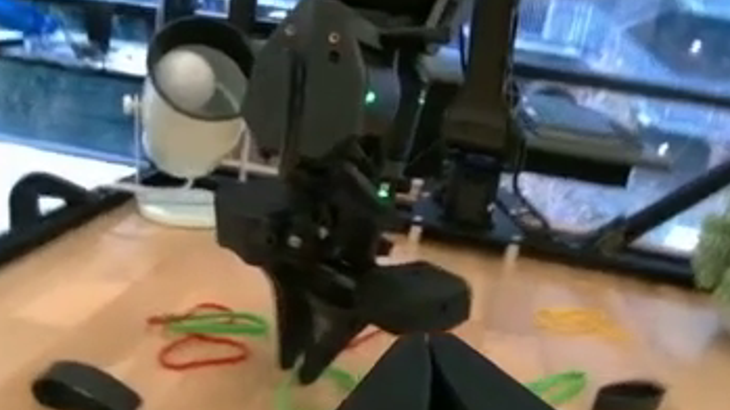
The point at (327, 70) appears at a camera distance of thirty-three centimetres.
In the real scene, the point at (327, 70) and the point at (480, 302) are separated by thirty-four centimetres, point to point.
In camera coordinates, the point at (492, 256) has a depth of seventy-four centimetres.
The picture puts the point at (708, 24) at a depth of three hundred sixteen centimetres.
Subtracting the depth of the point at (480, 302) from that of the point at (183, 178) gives seventeen centimetres.
